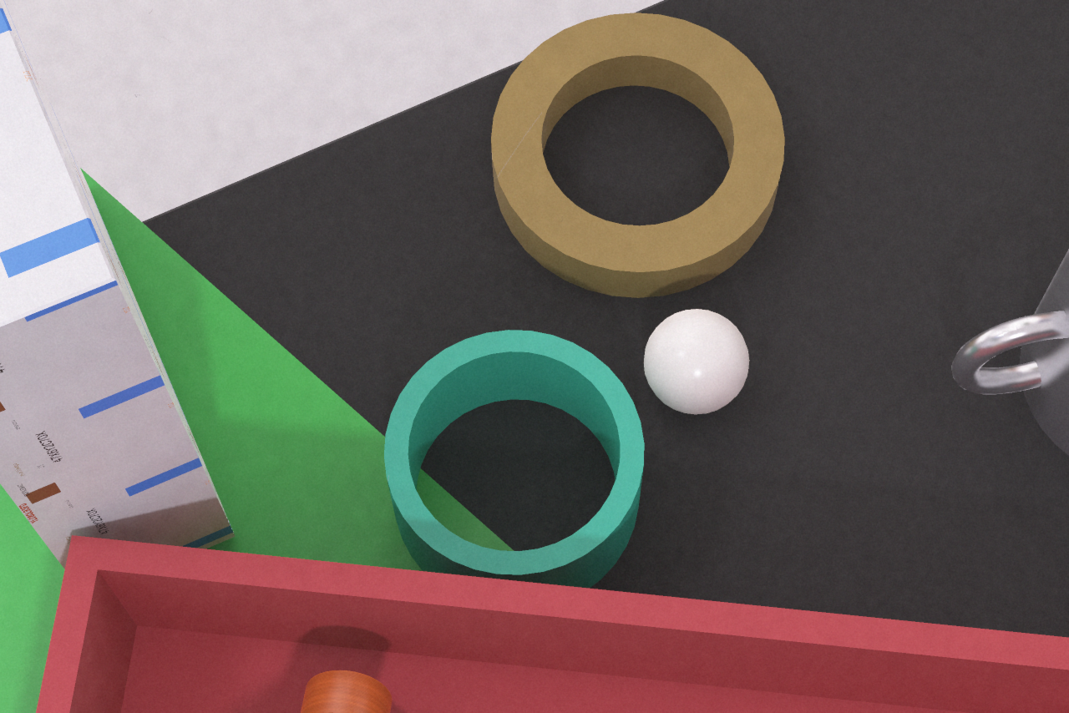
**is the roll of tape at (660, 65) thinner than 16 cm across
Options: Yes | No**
Yes

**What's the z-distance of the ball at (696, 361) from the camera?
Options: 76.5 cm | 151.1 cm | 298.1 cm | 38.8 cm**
76.5 cm

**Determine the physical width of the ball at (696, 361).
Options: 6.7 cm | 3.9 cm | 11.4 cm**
3.9 cm

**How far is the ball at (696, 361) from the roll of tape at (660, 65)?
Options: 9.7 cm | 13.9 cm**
13.9 cm

